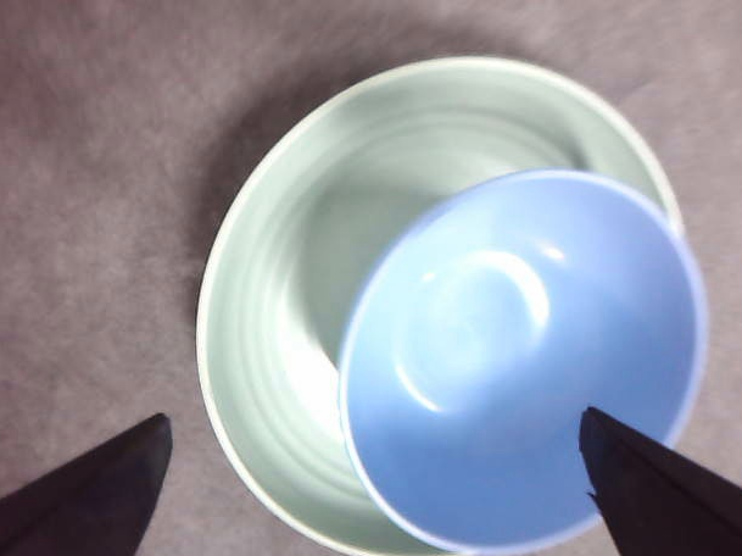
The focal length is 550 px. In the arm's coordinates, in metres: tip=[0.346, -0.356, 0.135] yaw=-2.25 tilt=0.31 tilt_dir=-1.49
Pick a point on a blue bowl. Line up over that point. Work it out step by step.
Blue bowl: at (541, 298)
Where the gripper would land: (344, 364)
Offset right in the picture ≈ 0.094 m
Offset up in the picture ≈ 0.010 m
Picture right, in the arm's axes = (cos(yaw), sin(yaw)) = (cos(-2.25), sin(-2.25)) = (-0.628, -0.778)
Picture up, in the arm's axes = (-sin(yaw), cos(yaw)) = (0.778, -0.628)
Move = offset right × picture right + offset up × picture up = 0.094 × (-0.628, -0.778) + 0.010 × (0.778, -0.628) = (-0.051, -0.079) m
Goal = tip + move = (0.346, -0.356) + (-0.051, -0.079) = (0.295, -0.435) m
Distance to move = √((-0.051)² + (-0.079)²) = 0.094 m
Already lined up (within 0.02 m)? 0.094 ≥ 0.02, so no
